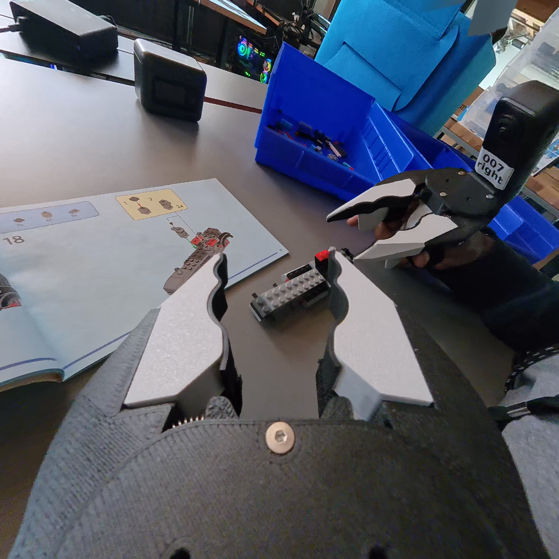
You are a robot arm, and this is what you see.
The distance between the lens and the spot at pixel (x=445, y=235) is 21.8 centimeters.
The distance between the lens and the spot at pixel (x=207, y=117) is 35.8 centimeters.
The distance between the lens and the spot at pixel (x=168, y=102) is 29.7 centimeters.
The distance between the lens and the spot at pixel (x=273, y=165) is 33.6 centimeters.
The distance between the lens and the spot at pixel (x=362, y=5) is 48.6 centimeters.
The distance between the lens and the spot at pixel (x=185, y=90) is 29.6 centimeters.
